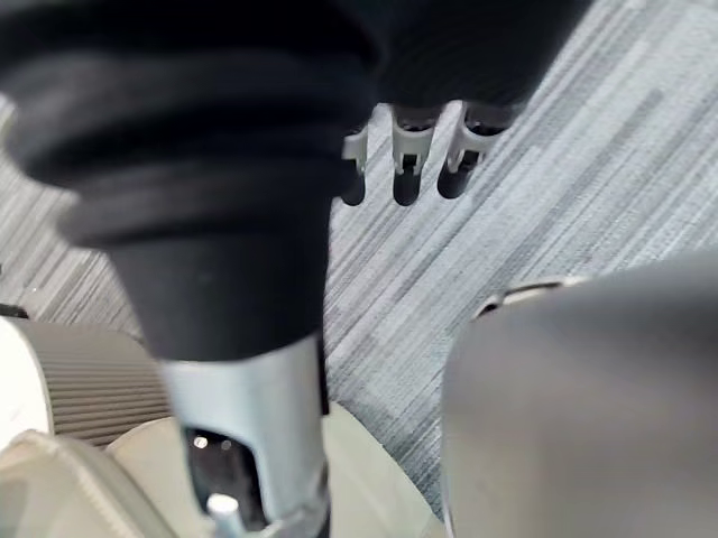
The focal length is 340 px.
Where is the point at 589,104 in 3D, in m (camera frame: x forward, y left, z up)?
(0.625, -0.445, 0.329)

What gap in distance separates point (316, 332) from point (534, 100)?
31.37 inches

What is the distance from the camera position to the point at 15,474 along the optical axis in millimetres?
217

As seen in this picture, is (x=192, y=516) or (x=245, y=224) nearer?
(x=245, y=224)

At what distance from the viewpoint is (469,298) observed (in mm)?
625

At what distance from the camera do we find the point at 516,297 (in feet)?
0.406

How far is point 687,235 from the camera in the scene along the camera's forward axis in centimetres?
53.2

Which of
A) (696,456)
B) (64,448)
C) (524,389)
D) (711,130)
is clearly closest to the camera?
(696,456)

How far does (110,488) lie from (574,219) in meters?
0.713

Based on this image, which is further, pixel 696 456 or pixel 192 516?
pixel 192 516

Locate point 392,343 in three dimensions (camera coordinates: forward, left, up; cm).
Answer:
(65.5, -8.1, -12.1)

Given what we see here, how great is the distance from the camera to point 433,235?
2.212ft

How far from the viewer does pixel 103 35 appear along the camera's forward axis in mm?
37

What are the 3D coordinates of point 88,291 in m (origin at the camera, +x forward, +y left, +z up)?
(0.994, 0.773, -0.031)

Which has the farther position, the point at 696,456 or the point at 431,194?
the point at 431,194

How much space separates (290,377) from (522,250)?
0.648m

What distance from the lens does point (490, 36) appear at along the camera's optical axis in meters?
0.048

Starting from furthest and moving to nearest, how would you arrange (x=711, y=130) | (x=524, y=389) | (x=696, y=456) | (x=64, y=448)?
(x=711, y=130), (x=64, y=448), (x=524, y=389), (x=696, y=456)

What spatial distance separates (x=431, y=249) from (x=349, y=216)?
19.8 cm

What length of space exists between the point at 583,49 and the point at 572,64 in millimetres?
37

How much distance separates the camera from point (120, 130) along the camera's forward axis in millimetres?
41

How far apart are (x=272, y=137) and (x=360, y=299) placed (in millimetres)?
656

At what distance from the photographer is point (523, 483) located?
63mm
